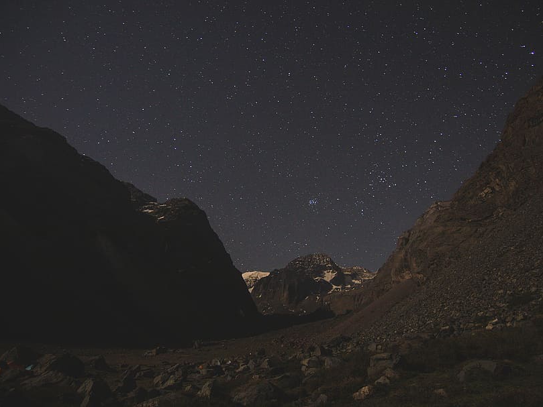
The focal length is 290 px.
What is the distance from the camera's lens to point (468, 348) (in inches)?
466

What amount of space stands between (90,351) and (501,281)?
4762cm

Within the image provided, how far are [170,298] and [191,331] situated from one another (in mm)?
10730

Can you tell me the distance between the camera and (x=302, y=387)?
11971 mm

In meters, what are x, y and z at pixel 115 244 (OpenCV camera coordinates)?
(-37.05, 9.80, 70.72)

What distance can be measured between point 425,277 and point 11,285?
6474 cm

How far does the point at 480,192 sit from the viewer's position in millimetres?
43489

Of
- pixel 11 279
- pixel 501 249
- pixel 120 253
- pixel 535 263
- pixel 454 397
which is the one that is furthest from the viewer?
pixel 120 253

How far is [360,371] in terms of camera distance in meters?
12.2

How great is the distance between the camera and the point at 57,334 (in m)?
45.8

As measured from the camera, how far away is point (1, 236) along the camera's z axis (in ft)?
172

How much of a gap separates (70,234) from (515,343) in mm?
74493

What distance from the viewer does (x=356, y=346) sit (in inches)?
965

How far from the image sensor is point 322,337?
44338mm

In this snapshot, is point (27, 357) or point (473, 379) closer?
point (473, 379)

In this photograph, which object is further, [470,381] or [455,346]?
[455,346]

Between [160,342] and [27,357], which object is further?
[160,342]

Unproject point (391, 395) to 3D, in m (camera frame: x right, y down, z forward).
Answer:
(3.72, 5.95, 8.80)

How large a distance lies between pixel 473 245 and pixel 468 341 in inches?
1093

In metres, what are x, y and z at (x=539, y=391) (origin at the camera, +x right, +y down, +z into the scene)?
(6.81, 4.77, 7.09)

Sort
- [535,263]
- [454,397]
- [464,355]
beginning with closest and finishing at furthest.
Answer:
[454,397] < [464,355] < [535,263]

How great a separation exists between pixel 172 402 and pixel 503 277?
951 inches

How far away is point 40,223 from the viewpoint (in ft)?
198
